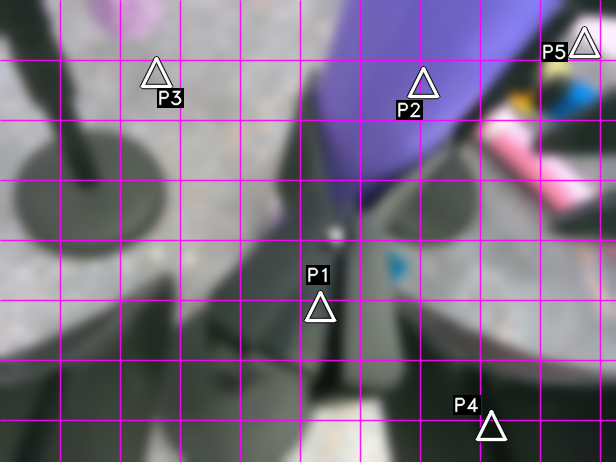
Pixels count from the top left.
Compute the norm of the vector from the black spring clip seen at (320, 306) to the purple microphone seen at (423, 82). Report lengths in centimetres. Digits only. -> 4.5
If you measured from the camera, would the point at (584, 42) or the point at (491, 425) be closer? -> point at (491, 425)
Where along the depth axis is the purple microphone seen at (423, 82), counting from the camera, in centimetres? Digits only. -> 7.5
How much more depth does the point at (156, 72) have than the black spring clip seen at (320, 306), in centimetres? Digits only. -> 30.1
